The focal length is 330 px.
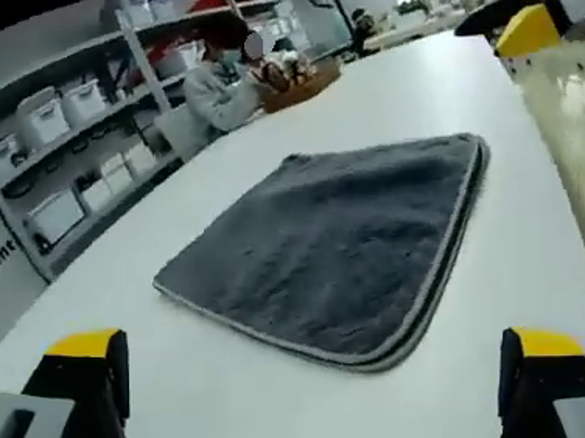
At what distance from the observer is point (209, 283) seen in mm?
370

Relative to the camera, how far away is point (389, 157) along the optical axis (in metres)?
0.41

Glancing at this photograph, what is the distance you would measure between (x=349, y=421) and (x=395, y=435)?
0.106 ft

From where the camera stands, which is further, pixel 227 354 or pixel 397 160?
pixel 397 160

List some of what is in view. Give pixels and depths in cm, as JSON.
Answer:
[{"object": "folded towel", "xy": [343, 244], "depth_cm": 31.8}]

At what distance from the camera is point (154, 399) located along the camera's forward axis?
0.855ft

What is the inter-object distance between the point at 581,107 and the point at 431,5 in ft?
6.97

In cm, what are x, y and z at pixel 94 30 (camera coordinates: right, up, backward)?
(-201.3, 180.4, -243.1)

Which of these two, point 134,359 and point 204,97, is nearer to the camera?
point 134,359

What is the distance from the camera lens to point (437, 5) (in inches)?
109.67

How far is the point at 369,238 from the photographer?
0.998ft

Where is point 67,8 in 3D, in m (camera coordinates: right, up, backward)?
(-2.253, 1.969, -2.151)

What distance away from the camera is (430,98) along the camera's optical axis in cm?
59.9

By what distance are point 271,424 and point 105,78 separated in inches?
128.71

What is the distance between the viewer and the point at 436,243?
0.827ft

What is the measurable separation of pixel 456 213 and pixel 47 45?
332.4 centimetres

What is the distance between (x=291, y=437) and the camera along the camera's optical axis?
0.18m

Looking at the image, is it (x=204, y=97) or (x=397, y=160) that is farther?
(x=204, y=97)
